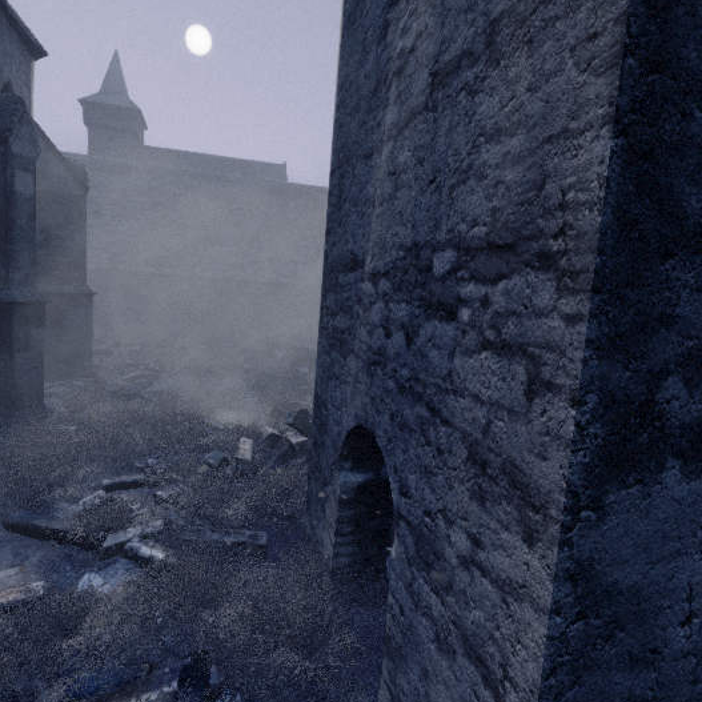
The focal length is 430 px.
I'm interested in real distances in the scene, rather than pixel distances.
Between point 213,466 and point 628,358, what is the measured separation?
547 centimetres

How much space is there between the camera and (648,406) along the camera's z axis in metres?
1.50

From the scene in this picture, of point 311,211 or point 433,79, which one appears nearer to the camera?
point 433,79

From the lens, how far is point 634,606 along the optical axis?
5.30 ft

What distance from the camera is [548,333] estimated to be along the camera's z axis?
4.98 feet

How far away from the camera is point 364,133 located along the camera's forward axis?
339cm

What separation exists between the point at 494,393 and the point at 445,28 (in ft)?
6.32

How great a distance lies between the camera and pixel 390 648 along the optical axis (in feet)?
8.72

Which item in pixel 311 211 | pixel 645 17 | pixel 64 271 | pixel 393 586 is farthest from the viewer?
pixel 311 211

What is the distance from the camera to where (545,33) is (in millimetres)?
1551

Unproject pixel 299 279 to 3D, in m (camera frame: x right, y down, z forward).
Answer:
(-2.67, -3.68, 21.32)

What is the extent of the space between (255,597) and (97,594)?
135 cm

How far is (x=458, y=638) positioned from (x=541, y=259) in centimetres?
169

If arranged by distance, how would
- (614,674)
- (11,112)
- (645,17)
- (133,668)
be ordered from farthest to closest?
(11,112), (133,668), (614,674), (645,17)

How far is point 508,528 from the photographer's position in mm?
1692

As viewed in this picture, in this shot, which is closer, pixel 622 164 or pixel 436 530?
pixel 622 164

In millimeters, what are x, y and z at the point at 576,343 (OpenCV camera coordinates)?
(716, -29, 1405)

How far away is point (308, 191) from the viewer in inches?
1042

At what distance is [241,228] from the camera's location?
22464mm

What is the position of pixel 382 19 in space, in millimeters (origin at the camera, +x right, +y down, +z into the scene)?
(230, -2448, 3072)

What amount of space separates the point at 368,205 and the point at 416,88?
2.94 feet

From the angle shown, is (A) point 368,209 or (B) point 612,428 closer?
(B) point 612,428

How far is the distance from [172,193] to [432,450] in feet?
81.5
